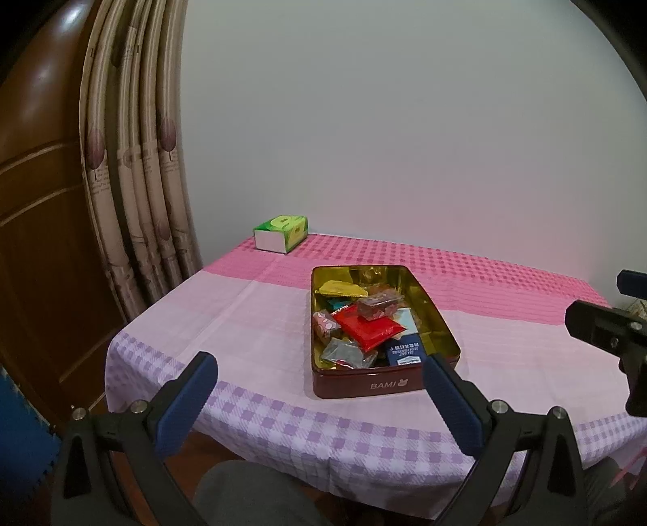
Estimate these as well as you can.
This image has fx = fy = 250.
i need the depth for the spot at (176, 125)
71.4 cm

Which is closer: the spot at (294, 367), the spot at (356, 93)?
the spot at (294, 367)

what is distance of the spot at (326, 296) to the camera
38.3 cm

